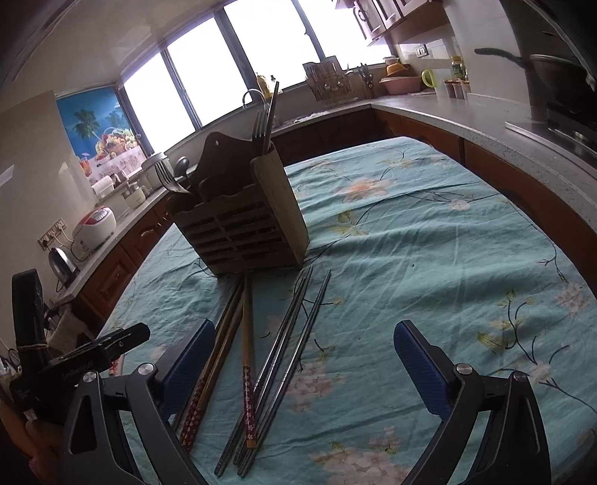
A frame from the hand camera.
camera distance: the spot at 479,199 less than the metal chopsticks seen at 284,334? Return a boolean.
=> false
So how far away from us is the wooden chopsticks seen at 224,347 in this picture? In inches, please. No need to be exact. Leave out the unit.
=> 8
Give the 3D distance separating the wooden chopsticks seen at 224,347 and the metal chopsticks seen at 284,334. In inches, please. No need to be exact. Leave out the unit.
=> 3
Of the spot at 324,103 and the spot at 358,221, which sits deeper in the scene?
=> spot at 324,103
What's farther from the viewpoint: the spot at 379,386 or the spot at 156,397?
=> spot at 379,386
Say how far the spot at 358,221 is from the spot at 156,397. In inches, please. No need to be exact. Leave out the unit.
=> 12
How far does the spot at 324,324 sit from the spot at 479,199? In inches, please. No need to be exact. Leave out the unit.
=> 11
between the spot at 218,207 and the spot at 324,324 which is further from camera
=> spot at 218,207
